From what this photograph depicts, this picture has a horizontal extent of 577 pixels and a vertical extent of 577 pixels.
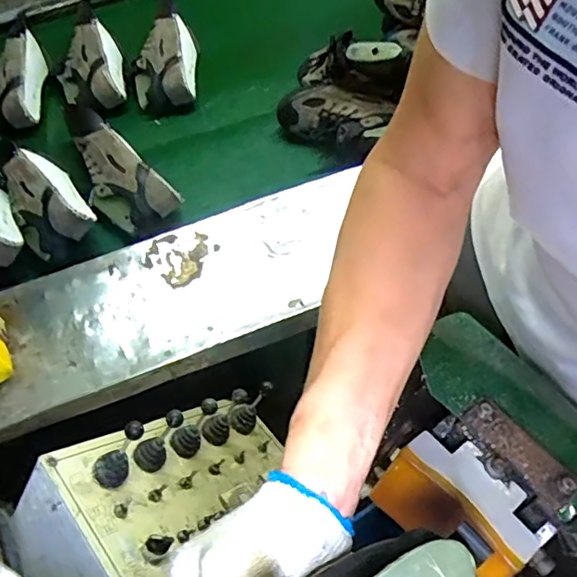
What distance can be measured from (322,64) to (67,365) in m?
0.705

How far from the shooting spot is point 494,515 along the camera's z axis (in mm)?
364

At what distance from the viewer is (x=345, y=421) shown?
0.344 metres

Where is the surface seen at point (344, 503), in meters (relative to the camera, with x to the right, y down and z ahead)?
(0.035, 0.133, 0.335)

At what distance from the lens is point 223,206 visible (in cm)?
101.5

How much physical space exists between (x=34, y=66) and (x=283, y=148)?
20.85 inches

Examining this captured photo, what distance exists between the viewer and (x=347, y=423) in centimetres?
34.4

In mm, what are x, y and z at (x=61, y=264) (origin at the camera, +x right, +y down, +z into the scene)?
(-377, -40, 909)

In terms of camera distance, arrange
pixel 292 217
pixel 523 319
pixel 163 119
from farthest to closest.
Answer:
pixel 163 119 → pixel 292 217 → pixel 523 319

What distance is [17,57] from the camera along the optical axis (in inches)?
43.15

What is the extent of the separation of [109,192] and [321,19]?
740mm

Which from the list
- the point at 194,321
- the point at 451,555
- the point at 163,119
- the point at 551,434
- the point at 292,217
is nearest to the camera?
the point at 451,555

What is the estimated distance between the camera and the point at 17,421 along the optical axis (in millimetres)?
744

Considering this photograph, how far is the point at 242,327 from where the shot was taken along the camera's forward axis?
821 mm

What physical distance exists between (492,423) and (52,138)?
999 mm

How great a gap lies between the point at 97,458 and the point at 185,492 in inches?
4.57

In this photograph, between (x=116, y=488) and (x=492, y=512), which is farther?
(x=116, y=488)

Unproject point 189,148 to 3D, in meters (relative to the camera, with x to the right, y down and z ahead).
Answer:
(-0.190, -0.267, 1.066)

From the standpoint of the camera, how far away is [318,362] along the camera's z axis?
36.6 cm

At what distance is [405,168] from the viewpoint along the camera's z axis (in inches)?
15.09

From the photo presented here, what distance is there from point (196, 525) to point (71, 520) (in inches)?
5.53

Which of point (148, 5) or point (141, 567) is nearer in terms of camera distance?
point (141, 567)

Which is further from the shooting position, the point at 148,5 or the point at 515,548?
the point at 148,5
